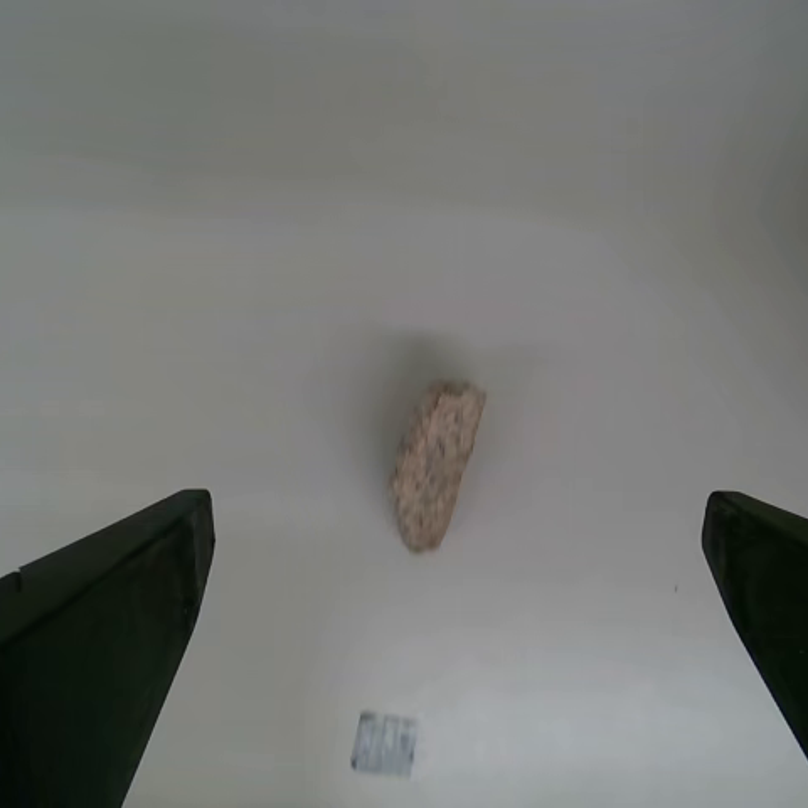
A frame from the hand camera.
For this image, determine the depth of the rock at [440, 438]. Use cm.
23.3 cm

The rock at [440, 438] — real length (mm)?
63 mm

